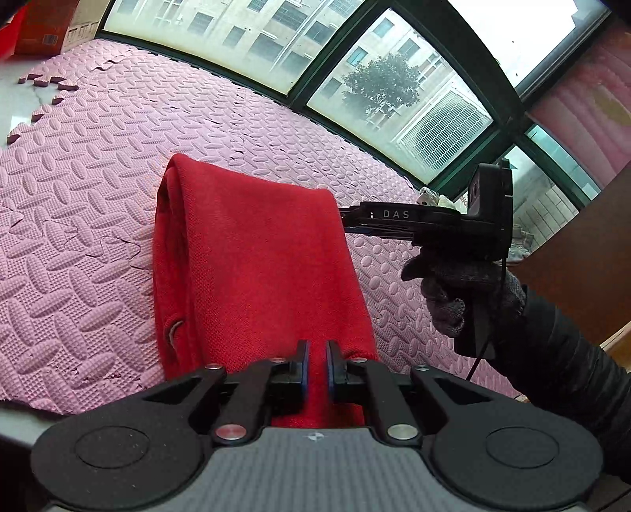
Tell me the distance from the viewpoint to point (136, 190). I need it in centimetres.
Point (136, 190) sits about 22.7 cm away.
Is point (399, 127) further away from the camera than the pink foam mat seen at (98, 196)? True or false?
True.
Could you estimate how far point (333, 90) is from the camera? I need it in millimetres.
Approximately 688 mm.
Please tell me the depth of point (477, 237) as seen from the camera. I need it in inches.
Close to 8.7 in.
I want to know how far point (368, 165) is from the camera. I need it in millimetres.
Depth: 725 mm.
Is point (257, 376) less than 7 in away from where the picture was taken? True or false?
True.
